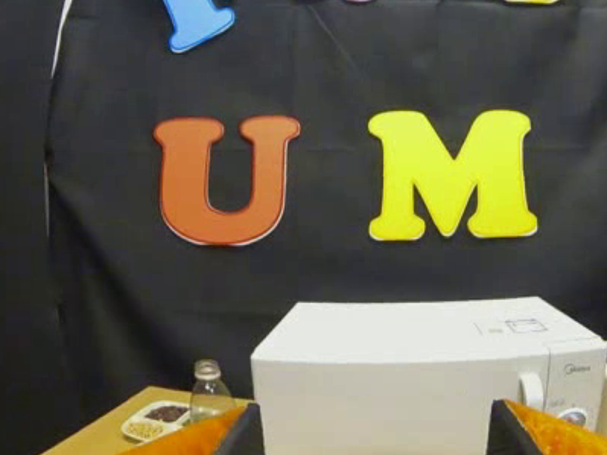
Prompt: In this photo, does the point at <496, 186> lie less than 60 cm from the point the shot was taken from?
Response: no

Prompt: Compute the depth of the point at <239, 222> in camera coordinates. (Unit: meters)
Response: Somewhere near 0.975 m.

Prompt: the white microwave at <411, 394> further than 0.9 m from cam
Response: no

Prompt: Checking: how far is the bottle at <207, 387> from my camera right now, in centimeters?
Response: Close to 53.4 cm.

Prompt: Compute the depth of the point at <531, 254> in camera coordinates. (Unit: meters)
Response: 0.889 m from the camera.

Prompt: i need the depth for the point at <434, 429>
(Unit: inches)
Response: It's about 18.8 in away.

